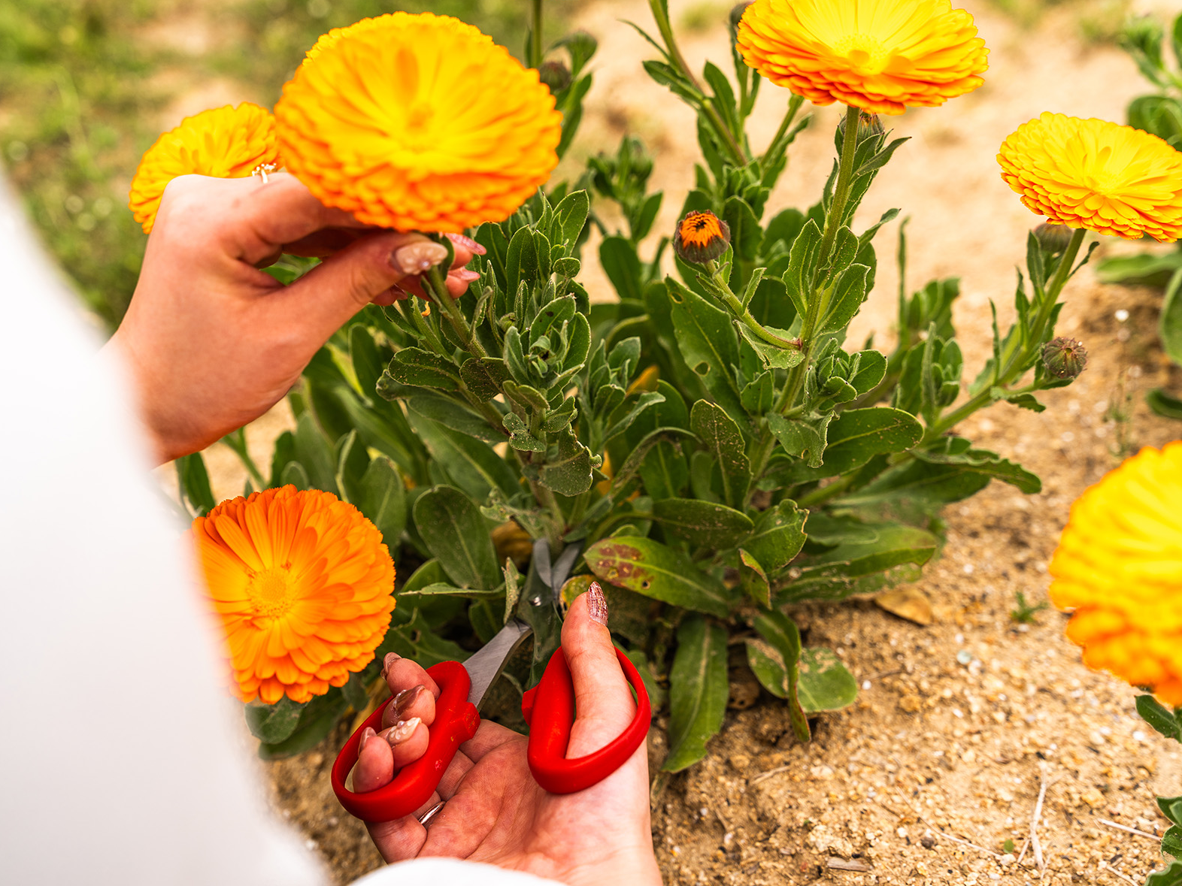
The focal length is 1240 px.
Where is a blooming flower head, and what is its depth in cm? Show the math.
Location: (416, 124)
Edge pixels: (276, 105), (557, 143)
Apparent span = sqrt((557 - 276)^2 + (143 - 105)^2) = 284 px
Real span ≈ 8.0 cm
Distance from the camera = focal length * real span / apparent span = 1240 * 8.0 / 284 = 34.9 cm
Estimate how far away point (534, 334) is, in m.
0.452
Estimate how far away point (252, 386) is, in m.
0.405
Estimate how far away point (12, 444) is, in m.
0.274
